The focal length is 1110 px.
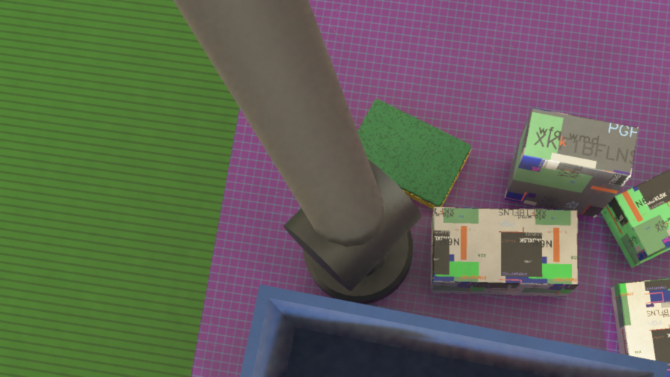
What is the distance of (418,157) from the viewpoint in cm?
103.9

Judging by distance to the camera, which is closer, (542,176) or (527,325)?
(542,176)

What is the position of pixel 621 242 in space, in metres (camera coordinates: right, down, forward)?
(0.263, 0.050, 1.022)

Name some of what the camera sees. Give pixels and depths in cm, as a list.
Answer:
- sponge (413, 152): 104.0 cm
- box (504, 251): 96.3 cm

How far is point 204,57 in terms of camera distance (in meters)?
2.082

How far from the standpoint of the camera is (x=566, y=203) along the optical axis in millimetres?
1015

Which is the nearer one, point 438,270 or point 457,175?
point 438,270

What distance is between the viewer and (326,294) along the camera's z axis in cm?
104.2

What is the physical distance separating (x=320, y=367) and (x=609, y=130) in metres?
0.341

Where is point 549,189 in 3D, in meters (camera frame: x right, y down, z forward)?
(0.189, 0.001, 0.978)

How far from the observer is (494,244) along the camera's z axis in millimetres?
965

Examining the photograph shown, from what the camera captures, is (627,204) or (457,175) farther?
(457,175)

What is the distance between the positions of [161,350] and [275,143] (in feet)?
4.512

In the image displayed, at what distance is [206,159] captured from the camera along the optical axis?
80.24 inches

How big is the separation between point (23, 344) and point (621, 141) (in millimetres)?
1382

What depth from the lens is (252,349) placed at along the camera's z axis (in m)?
0.814

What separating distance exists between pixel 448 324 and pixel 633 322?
0.822 feet

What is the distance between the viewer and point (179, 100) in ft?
6.780
